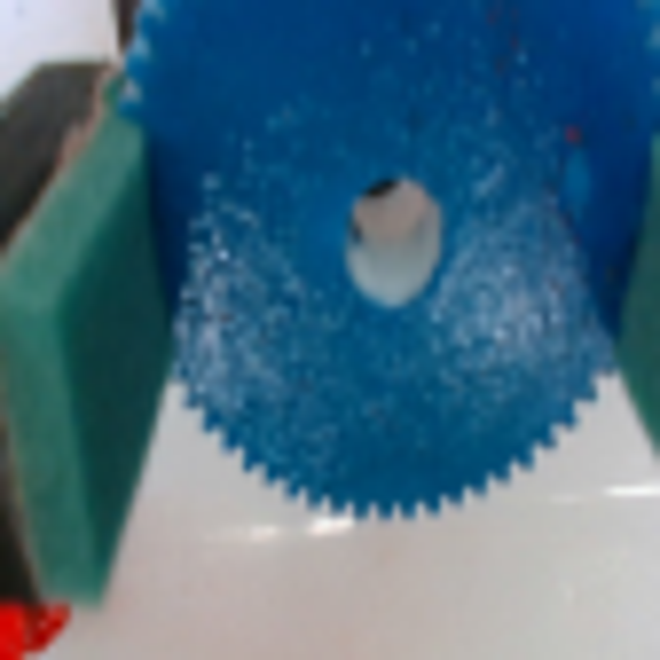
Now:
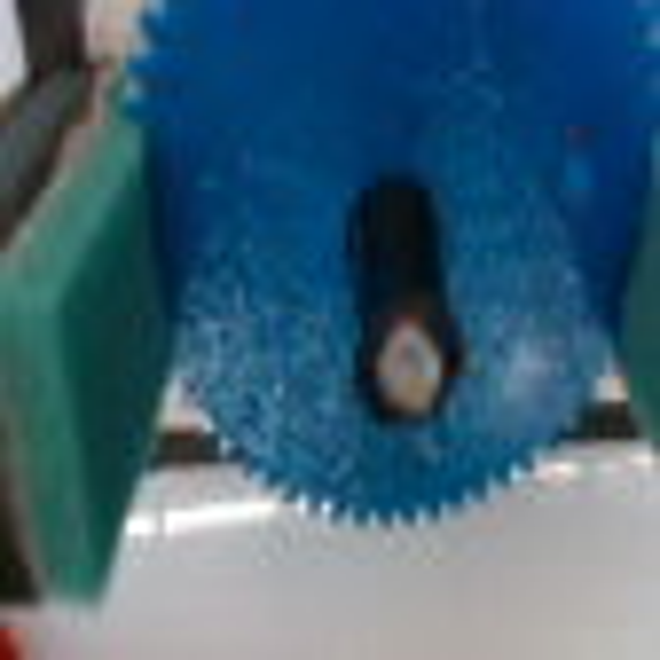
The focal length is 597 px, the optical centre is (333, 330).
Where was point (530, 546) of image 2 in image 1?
[564, 554]
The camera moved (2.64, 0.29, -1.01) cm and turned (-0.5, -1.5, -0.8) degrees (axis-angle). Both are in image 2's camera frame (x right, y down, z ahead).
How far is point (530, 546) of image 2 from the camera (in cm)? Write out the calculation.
Match in image 1: (564, 554)
Lens distortion: too large to triangulate
Depth ≈ 34.6 cm
